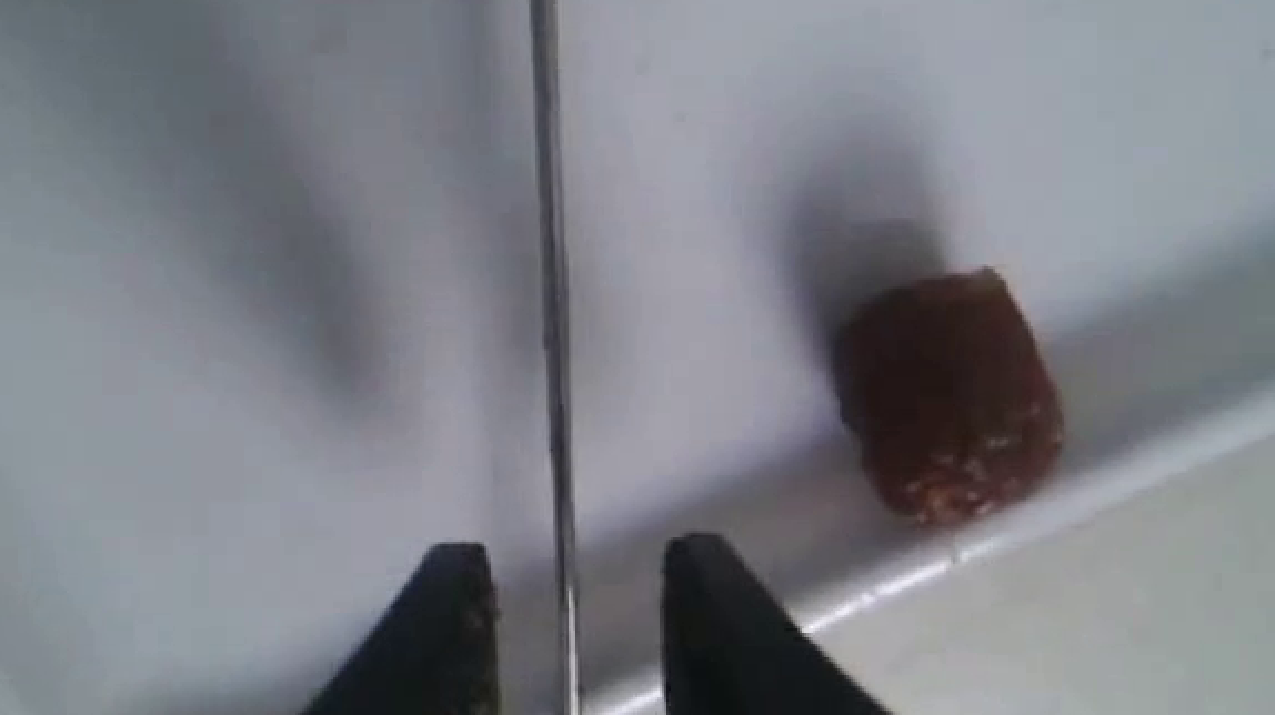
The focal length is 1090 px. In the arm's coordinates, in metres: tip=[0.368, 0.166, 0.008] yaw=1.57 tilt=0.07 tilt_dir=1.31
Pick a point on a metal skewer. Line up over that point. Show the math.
Metal skewer: at (567, 665)
Spot straight below the gripper: (559, 522)
Offset right in the picture ≈ 0.001 m
Offset up in the picture ≈ -0.018 m
Picture right, in the arm's axes = (cos(yaw), sin(yaw)) = (cos(1.57), sin(1.57)) = (0.001, 1.000)
Picture up, in the arm's axes = (-sin(yaw), cos(yaw)) = (-1.000, 0.001)
Move = offset right * picture right + offset up * picture up = 0.001 * (0.001, 1.000) + (-0.018) * (-1.000, 0.001) = (0.018, 0.001) m
New position = tip + move = (0.368, 0.166) + (0.018, 0.001) = (0.386, 0.167) m
Length of the move = sqrt(0.018^2 + 0.001^2) = 0.018 m
Already lined up (within 0.02 m)? 0.018 < 0.02, so yes
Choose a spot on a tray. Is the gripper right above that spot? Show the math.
Tray: at (196, 358)
Spot straight below the gripper: (559, 522)
Offset right in the picture ≈ -0.043 m
Offset up in the picture ≈ 0.022 m
Picture right, in the arm's axes = (cos(yaw), sin(yaw)) = (cos(1.57), sin(1.57)) = (0.001, 1.000)
Picture up, in the arm's axes = (-sin(yaw), cos(yaw)) = (-1.000, 0.001)
Move = offset right * picture right + offset up * picture up = -0.043 * (0.001, 1.000) + 0.022 * (-1.000, 0.001) = (-0.022, -0.043) m
New position = tip + move = (0.368, 0.166) + (-0.022, -0.043) = (0.346, 0.123) m
Length of the move = sqrt((-0.022)^2 + (-0.043)^2) = 0.048 m
Lined up (within 0.02 m)? 0.048 >= 0.02, so no
